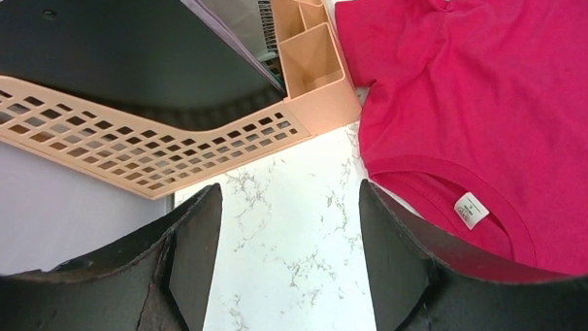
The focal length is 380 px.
Q: Would the gripper fingertips be able to reach the white label by moving at most 200 mm in a straight line? Yes or no?
A: no
Q: Given the location of the cloth located at (480, 108), what camera-frame translation (left/right, up/down, forward/back) would bring the white label located at (473, 211) to it?
A: right by 33 mm, up by 101 mm and forward by 53 mm
